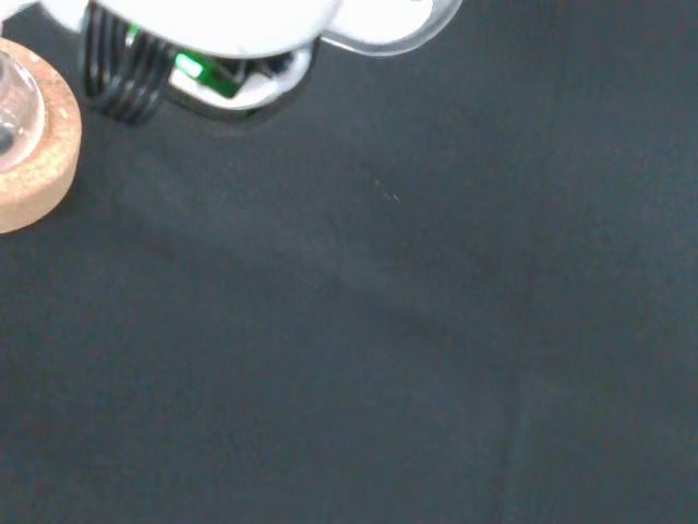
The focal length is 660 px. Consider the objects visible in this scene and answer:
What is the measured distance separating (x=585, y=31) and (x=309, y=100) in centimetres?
26.2

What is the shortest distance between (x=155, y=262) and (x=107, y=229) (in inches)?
0.99

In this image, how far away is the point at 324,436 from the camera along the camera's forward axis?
12.24 inches

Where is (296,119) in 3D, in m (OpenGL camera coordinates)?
(-0.031, 0.079, -0.367)

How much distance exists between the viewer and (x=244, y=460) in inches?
11.48

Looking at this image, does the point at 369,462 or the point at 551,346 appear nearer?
the point at 369,462

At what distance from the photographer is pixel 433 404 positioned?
0.343 m

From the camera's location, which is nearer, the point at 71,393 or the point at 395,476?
the point at 71,393

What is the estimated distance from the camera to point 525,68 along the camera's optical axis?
0.469 meters

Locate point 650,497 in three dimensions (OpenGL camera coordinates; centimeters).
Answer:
(17.1, -13.4, -38.5)

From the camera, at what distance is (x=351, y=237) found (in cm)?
35.6

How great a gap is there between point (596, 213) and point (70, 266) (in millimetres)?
328

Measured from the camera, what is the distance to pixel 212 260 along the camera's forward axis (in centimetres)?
31.7

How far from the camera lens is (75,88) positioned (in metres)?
0.317

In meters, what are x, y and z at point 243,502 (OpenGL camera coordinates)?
(-0.046, -0.102, -0.285)

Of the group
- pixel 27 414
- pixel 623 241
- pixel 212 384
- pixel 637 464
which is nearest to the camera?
pixel 27 414

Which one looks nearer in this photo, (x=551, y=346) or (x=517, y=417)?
(x=517, y=417)

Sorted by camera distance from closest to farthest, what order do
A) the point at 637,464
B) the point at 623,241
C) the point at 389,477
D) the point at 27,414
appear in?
1. the point at 27,414
2. the point at 389,477
3. the point at 637,464
4. the point at 623,241

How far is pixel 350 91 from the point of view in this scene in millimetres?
391

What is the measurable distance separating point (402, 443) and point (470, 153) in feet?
0.616

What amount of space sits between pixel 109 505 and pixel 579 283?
0.971 ft

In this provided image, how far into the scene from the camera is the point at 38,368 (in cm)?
26.9

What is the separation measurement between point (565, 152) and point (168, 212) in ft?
0.907
